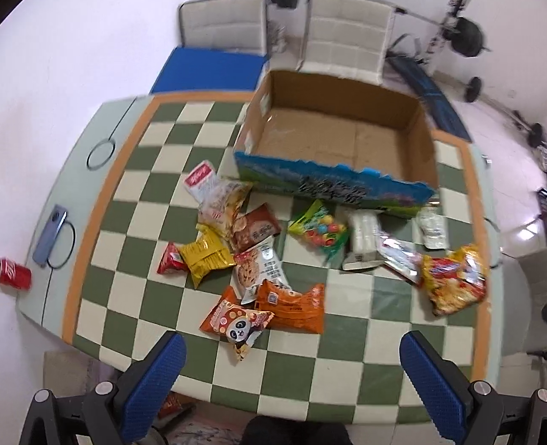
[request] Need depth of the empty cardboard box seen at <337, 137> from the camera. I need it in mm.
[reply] about 534mm
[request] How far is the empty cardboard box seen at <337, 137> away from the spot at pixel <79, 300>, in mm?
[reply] about 647mm
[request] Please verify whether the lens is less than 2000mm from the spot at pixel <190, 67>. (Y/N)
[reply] Y
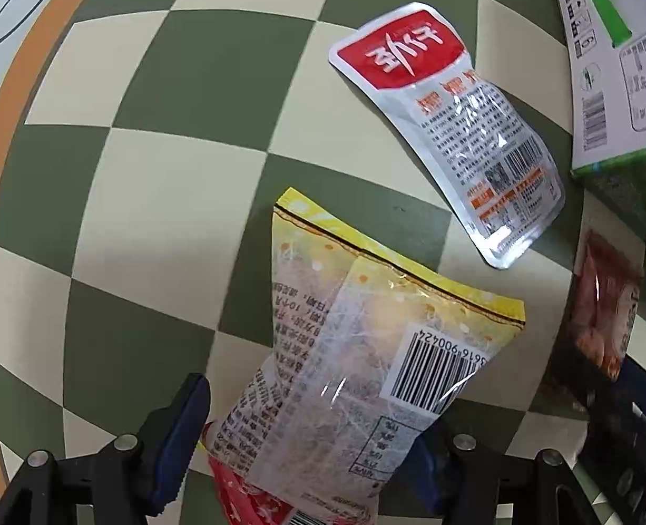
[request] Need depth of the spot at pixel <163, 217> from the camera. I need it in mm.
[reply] about 132mm
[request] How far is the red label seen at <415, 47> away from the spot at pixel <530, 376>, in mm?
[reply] about 168mm
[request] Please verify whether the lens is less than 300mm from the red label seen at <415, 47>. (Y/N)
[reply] Y
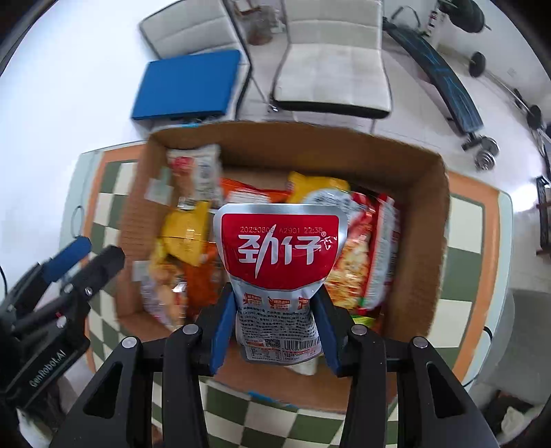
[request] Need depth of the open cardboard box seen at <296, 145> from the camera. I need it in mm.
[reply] about 215mm
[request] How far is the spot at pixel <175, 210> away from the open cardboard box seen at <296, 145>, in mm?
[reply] about 201mm
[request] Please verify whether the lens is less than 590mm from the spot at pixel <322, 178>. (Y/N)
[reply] Y
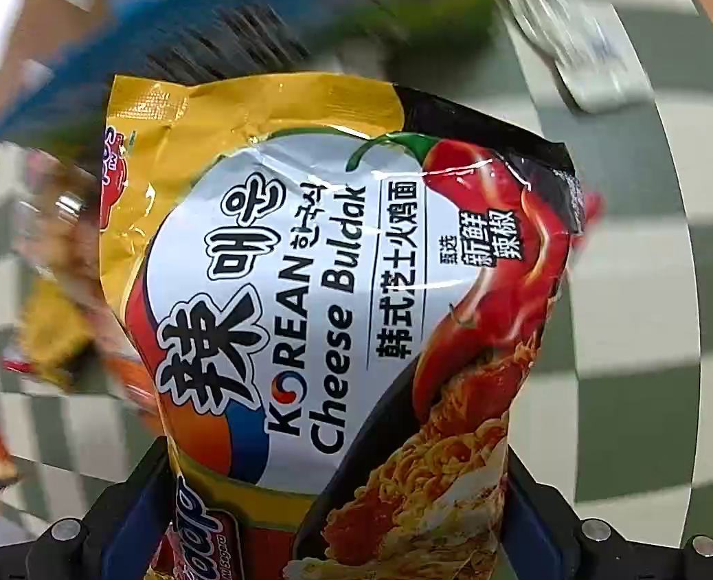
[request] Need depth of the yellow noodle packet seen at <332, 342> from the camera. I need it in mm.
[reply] about 81mm
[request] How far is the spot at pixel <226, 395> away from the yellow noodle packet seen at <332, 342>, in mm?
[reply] about 25mm
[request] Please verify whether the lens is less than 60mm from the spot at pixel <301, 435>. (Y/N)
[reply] N
